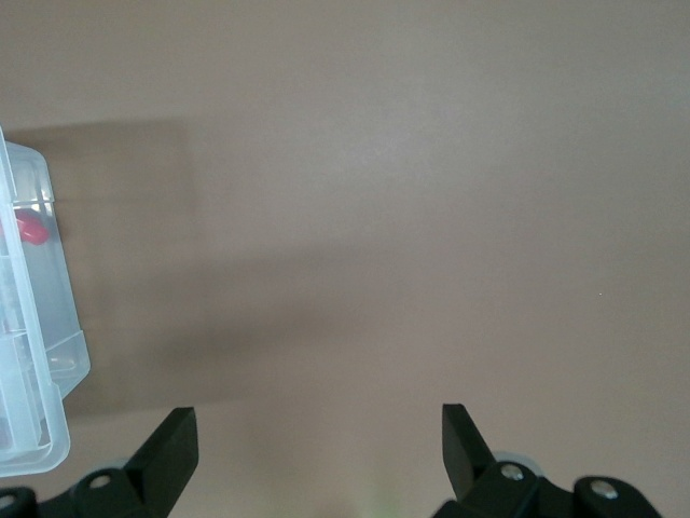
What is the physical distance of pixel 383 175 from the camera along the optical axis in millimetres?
592

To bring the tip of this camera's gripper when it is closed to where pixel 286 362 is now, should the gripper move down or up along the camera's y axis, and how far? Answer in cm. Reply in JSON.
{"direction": "down", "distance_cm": 9.4}

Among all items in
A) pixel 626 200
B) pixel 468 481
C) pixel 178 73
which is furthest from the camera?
pixel 626 200

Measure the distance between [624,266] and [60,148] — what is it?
833 millimetres

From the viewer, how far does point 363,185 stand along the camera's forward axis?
59.3 cm

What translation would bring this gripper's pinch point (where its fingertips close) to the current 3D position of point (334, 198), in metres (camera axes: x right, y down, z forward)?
(-0.008, -0.149, 0.432)

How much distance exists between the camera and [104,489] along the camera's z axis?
0.104 m

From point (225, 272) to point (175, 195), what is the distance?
12.9cm

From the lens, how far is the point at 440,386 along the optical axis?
0.649 m

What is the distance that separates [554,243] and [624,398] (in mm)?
287

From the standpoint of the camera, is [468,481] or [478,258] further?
[478,258]

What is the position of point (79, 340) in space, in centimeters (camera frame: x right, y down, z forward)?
(-39.0, 11.6, 60.1)

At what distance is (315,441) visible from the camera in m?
0.658

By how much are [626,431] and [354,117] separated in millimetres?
661

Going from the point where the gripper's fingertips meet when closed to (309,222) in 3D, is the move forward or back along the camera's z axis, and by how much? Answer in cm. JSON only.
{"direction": "forward", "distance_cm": 43.6}

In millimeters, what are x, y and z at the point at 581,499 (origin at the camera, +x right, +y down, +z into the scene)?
(53, 54, 94)

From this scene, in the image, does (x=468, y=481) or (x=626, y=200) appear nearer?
(x=468, y=481)

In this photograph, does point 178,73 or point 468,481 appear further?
point 178,73

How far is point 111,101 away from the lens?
56.2 cm

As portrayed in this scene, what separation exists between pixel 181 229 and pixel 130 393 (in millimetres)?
267

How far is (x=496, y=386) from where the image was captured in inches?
25.69

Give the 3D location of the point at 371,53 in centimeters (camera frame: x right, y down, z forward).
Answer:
(3.2, -28.2, 56.4)

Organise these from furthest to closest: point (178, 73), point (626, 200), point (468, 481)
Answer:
point (626, 200) → point (178, 73) → point (468, 481)

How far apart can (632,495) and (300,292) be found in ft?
1.771

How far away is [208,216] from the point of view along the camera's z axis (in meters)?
0.593

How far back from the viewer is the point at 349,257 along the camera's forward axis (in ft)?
2.002

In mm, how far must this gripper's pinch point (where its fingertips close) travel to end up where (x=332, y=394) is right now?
503
